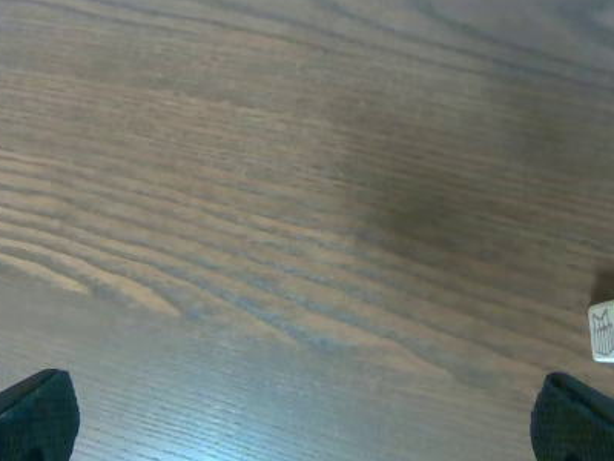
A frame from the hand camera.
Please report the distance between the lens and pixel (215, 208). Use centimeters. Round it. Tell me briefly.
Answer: Close to 31cm.
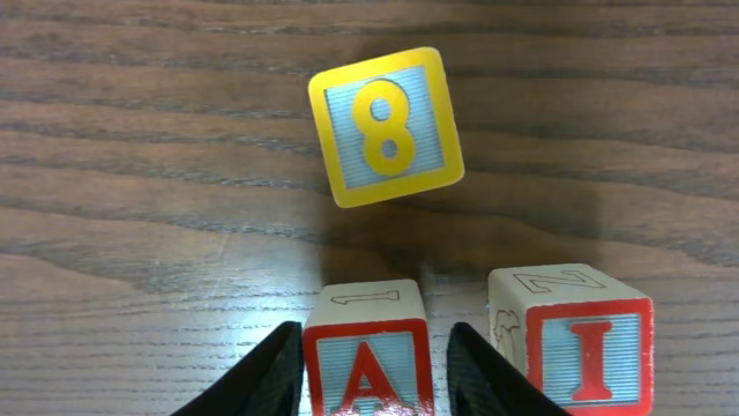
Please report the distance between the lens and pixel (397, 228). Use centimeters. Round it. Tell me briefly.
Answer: Close to 11cm.
